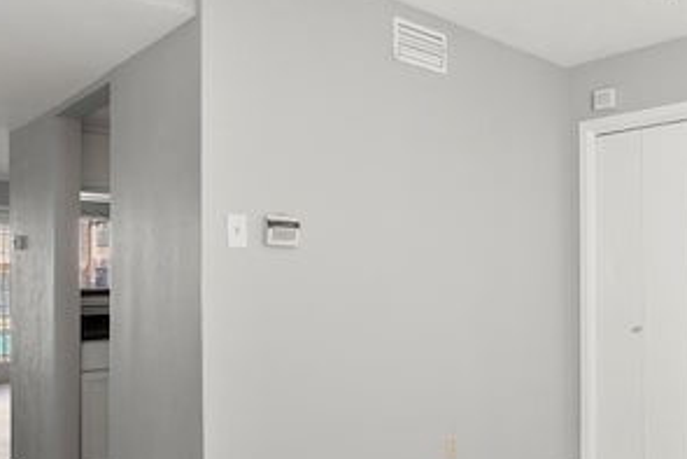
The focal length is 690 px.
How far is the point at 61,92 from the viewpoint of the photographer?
387cm

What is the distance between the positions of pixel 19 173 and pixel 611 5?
371 cm

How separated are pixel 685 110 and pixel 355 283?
215 centimetres

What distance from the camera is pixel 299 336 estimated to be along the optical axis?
9.77 ft

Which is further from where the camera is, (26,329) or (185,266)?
(26,329)

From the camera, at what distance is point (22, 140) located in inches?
185

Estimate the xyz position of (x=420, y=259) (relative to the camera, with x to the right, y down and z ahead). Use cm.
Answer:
(40, 16, 346)

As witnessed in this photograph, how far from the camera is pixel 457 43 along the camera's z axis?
12.2 feet

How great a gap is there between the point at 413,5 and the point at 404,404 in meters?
1.98

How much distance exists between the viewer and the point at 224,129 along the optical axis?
2.81m

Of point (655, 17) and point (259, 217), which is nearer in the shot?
point (259, 217)

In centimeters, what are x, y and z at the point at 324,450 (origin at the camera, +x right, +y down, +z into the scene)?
(-7, 98, 304)

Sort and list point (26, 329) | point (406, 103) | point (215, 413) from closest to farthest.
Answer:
point (215, 413)
point (406, 103)
point (26, 329)

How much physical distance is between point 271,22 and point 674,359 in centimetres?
283

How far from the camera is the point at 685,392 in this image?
3.72 m

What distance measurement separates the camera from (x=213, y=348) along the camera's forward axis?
2.73 meters

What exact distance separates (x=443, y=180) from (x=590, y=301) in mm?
1353

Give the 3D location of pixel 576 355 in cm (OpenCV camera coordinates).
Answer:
(149, 80, 424)

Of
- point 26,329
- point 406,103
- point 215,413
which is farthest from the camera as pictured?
point 26,329

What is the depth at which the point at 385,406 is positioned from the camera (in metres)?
3.27

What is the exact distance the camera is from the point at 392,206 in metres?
3.36

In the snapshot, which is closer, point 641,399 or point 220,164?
point 220,164

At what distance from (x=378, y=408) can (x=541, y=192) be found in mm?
1742
